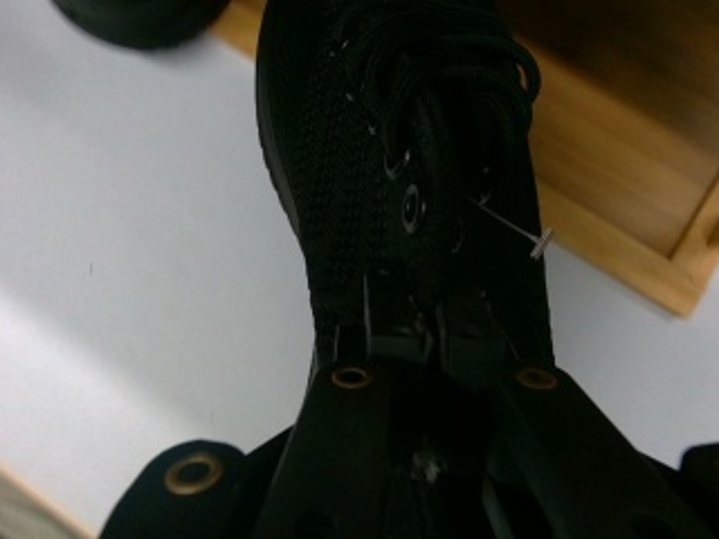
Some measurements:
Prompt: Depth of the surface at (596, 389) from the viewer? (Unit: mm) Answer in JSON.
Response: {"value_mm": 239}

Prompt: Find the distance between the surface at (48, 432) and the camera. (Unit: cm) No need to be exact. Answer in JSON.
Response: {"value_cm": 26}

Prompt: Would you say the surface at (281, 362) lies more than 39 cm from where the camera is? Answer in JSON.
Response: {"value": false}

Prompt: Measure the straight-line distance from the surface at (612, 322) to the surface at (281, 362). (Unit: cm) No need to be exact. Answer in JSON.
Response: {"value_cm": 17}

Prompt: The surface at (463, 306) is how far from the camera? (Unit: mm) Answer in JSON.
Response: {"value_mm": 90}

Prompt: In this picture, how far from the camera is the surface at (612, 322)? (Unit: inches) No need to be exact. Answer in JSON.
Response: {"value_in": 9}

